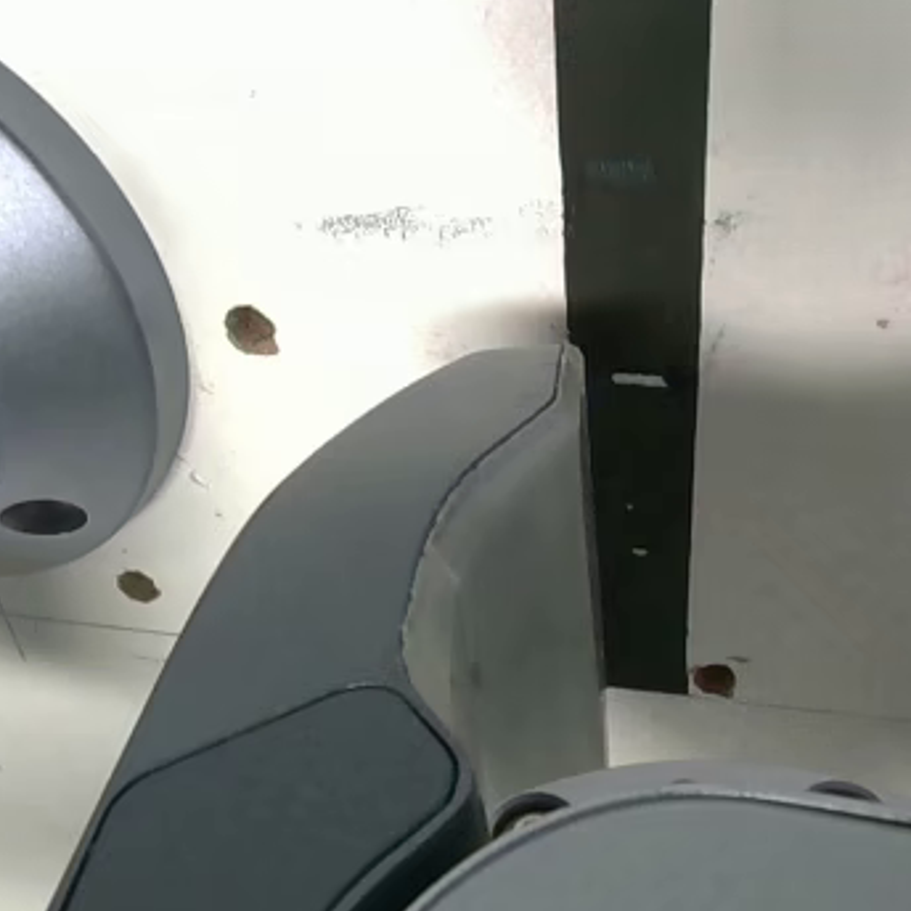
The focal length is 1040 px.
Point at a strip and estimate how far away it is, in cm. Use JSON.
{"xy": [631, 213], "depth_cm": 14.5}
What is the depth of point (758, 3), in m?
0.127
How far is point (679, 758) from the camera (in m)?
0.208
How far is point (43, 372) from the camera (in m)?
0.157
